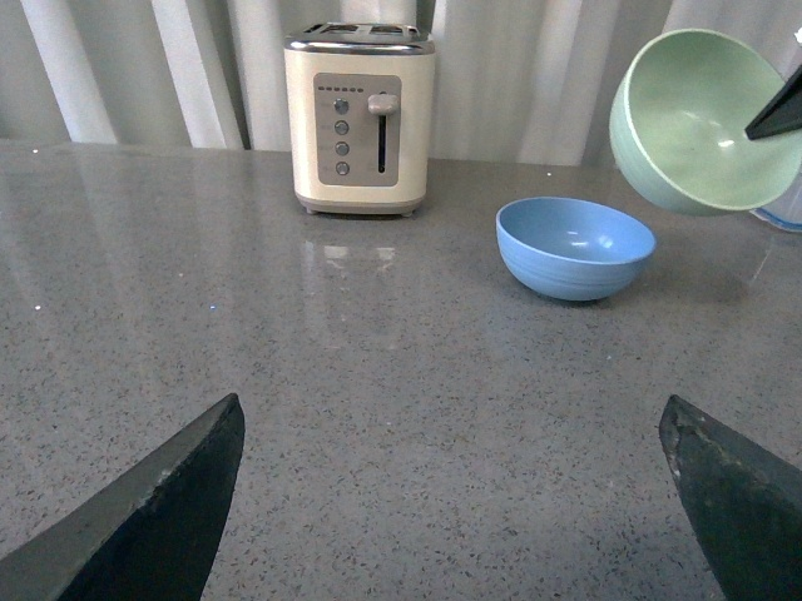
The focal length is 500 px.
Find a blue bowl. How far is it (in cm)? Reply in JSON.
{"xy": [575, 246], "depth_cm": 48.5}
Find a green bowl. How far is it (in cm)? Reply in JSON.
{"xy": [696, 119], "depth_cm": 40.3}
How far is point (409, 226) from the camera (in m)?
0.558
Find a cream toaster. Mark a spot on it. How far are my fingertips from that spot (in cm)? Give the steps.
Where the fingertips would meet: pixel (444, 413), depth ~ 10.2 cm
Cream toaster: pixel (360, 119), depth ~ 49.2 cm
Forward = object depth - fingertip depth = 49.2 - 10.2 = 39.0 cm
Right of the fingertips ~ -4.9 cm
Down from the fingertips ~ -20.7 cm
Total distance = sqrt(forward**2 + right**2 + down**2) = sqrt(39.0**2 + (-4.9)**2 + (-20.7)**2) = 44.4 cm
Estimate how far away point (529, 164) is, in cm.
78.3
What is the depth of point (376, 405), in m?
0.319
